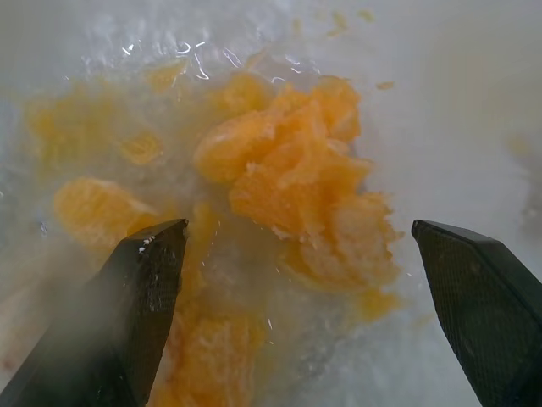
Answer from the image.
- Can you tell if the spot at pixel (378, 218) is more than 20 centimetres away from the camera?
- nope
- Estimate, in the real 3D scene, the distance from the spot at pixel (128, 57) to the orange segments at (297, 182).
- I get 7 centimetres.
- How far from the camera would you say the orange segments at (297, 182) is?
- Roughly 9 centimetres.
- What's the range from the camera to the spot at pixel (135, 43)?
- Roughly 11 centimetres.
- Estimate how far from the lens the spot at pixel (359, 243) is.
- I'd estimate 9 centimetres.
